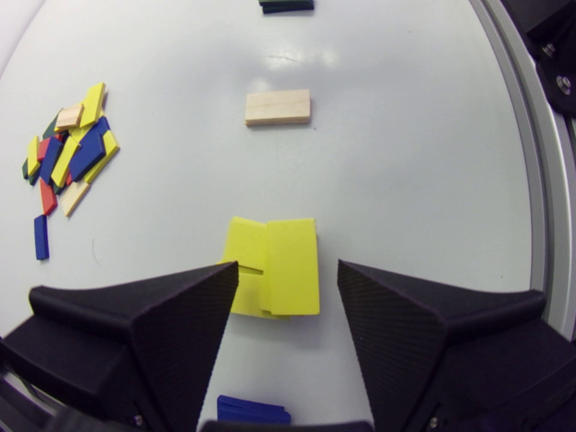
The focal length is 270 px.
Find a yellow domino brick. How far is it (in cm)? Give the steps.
Pixel: (290, 272)
Edges: (264, 269), (317, 266)
Size in the image = sqrt((317 - 264)**2 + (269 - 266)**2) = 53 px
Real size ~ 2.4 cm
Depth = focal length * real size / size in the image = 270 * 2.4 / 53 = 12.2 cm
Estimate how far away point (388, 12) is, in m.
0.170
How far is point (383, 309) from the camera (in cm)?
7.9
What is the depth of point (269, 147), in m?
0.162
